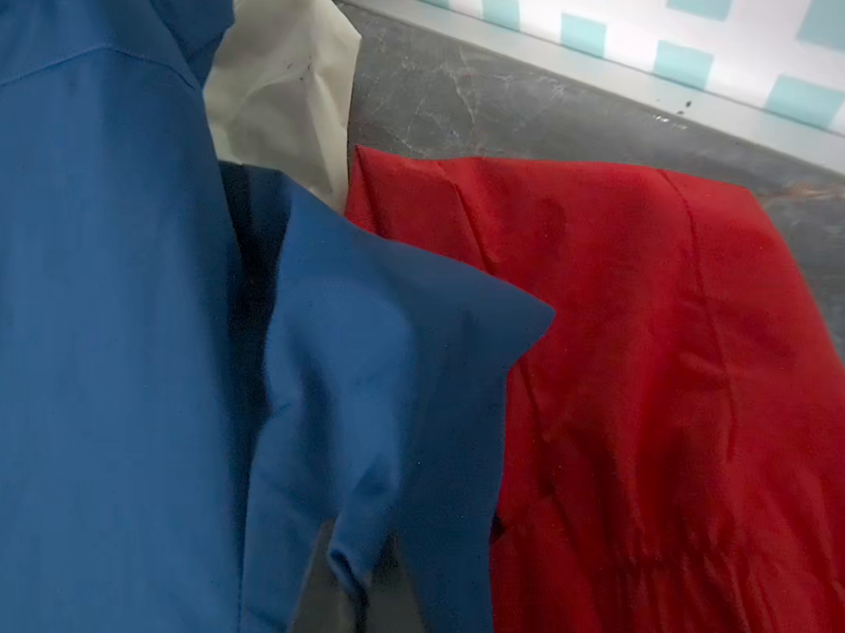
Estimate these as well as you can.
**Question:** Quick one: down or up in the image to get the gripper clear of the beige garment at (280, 78)? Format: JSON
**Answer:** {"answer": "down"}

**Question:** Which is closer to the fingertips of the gripper in this image, the red garment at (699, 545) or the blue jacket at (25, 373)? Format: JSON
**Answer:** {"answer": "red garment"}

**Question:** Which way, closer to the camera or farther from it, must the beige garment at (280, 78) be carried to arrive at the blue jacket at (25, 373)? Format: JSON
**Answer:** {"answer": "closer"}

